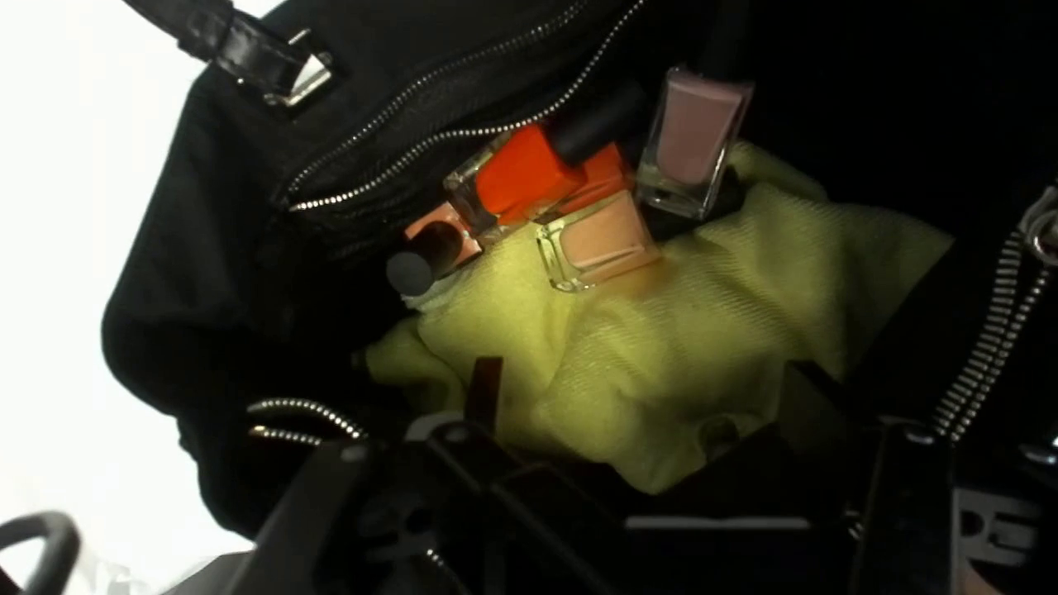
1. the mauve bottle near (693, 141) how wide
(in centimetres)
Maybe 2.5cm.
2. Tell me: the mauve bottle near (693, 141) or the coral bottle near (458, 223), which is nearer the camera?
Should be the mauve bottle.
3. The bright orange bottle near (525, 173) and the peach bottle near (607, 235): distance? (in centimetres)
I'd say 4.5cm.
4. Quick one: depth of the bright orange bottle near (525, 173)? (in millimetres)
Roughly 209mm.
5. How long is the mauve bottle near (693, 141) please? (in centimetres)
4.6cm.
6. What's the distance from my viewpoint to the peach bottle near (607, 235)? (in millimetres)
Estimated at 235mm.
